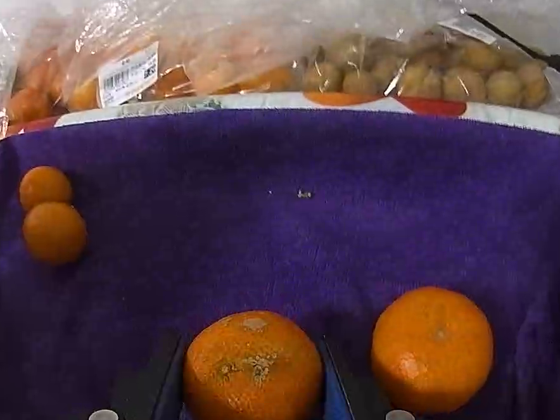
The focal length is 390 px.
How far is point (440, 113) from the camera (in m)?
0.148
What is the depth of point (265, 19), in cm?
20.3
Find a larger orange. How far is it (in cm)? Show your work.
Pixel: (252, 368)
Endpoints: (183, 379), (321, 379)
Apparent size = 321 − 183 = 138 px
Actual size ≈ 3.7 cm
Depth = focal length × actual size / apparent size = 390 × 3.7 / 138 = 10.5 cm
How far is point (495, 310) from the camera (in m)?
0.124
